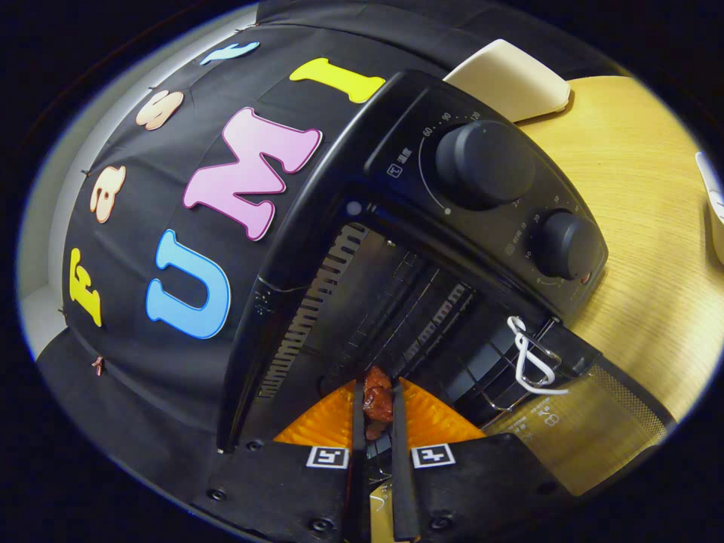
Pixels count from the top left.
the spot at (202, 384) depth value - 62.3 cm.
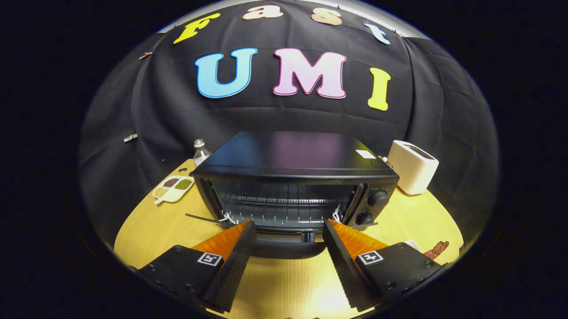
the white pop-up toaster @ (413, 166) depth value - 36.4 cm.
